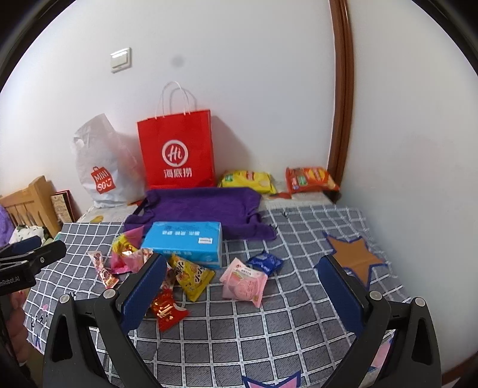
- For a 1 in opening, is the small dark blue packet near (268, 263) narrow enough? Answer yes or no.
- No
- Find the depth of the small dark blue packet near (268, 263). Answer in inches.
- About 12.9 in.
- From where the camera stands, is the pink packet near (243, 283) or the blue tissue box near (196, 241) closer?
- The pink packet is closer to the camera.
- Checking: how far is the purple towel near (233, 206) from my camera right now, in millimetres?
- Approximately 529 mm.
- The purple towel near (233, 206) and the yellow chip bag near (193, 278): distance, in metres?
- Around 0.276 m, point to point.
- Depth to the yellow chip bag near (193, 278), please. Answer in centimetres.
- I'd say 28.4 cm.
